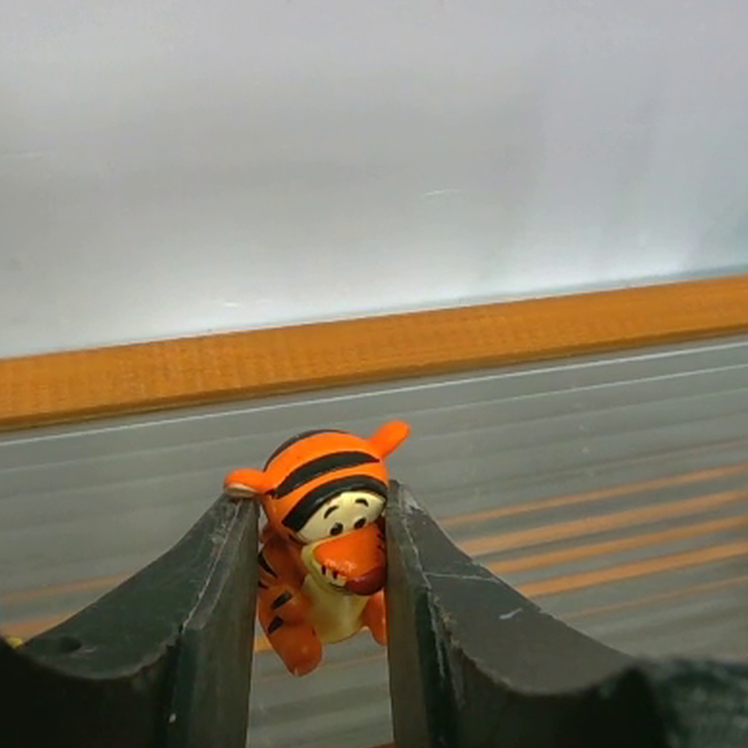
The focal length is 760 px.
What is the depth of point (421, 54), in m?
0.421
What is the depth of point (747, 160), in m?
0.532
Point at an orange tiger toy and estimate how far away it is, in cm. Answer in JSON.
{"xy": [324, 484], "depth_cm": 12.9}
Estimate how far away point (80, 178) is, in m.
0.419
